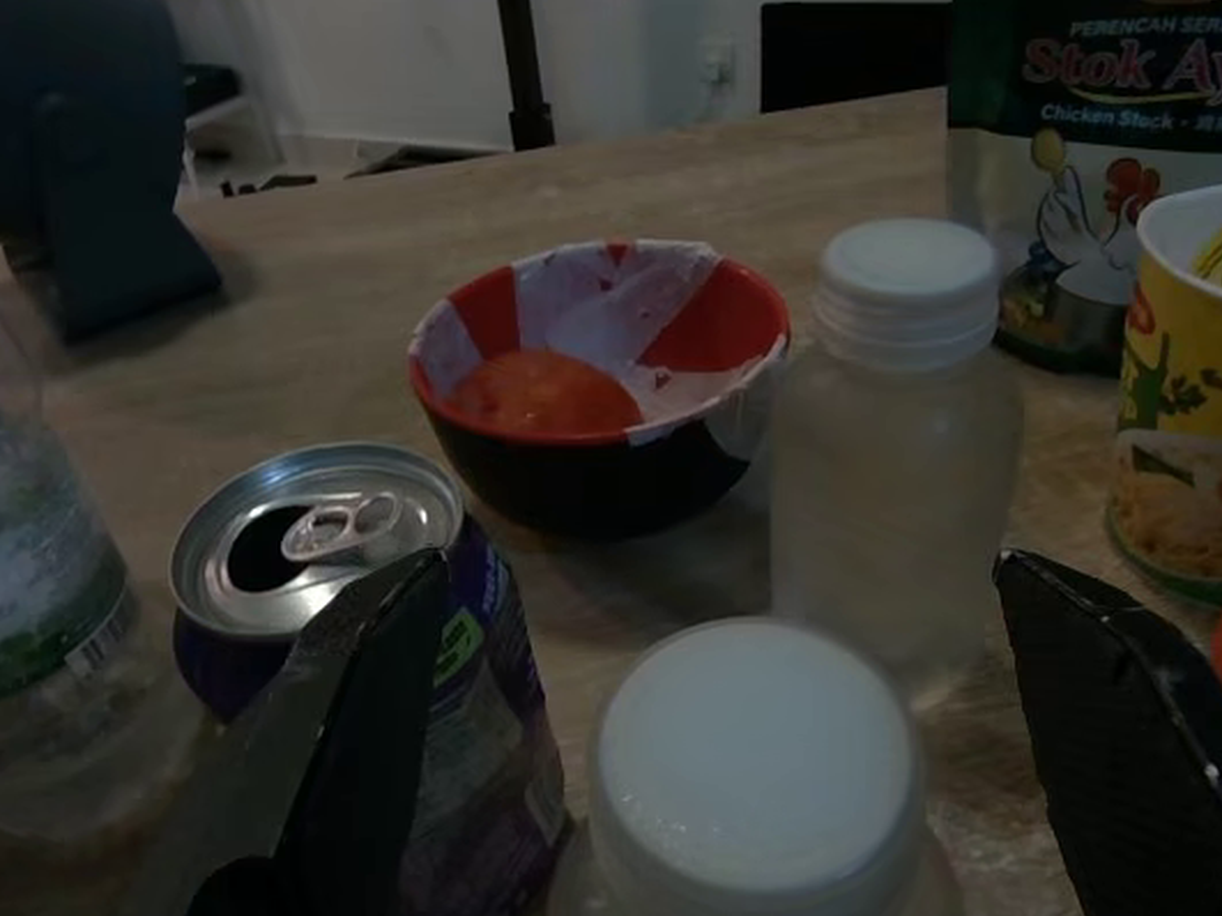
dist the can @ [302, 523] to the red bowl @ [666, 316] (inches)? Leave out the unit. 8.0
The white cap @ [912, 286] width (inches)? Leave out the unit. 1.5
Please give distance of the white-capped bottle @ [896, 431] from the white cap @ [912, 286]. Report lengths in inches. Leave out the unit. 1.2
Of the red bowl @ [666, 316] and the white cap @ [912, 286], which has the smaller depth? white cap
